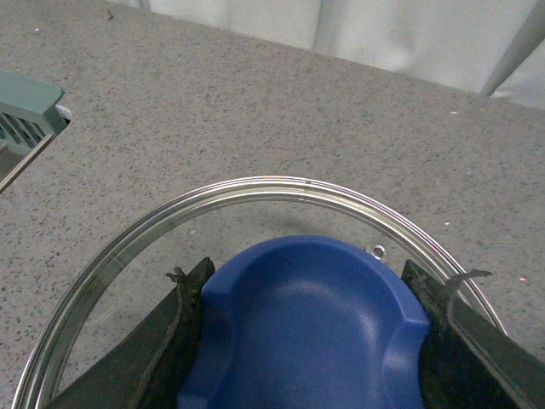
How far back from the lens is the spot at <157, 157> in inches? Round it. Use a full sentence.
The distance from the camera to the spot at <157, 157> is 11 inches.
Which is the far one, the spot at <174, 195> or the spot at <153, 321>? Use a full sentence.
Of the spot at <174, 195> and the spot at <153, 321>, the one farther from the camera is the spot at <174, 195>.
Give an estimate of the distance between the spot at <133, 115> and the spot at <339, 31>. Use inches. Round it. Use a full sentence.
The distance from the spot at <133, 115> to the spot at <339, 31> is 9 inches.
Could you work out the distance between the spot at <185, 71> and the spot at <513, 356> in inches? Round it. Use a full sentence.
Measured in 3D, the distance from the spot at <185, 71> to the spot at <513, 356> is 14 inches.
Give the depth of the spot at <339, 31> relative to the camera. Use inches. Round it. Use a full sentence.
The distance from the camera to the spot at <339, 31> is 14 inches.
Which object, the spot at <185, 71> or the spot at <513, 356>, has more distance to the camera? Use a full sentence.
Looking at the spot at <185, 71> and the spot at <513, 356>, the one further back is the spot at <185, 71>.
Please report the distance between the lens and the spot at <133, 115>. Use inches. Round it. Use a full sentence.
The camera sees the spot at <133, 115> at a depth of 12 inches.
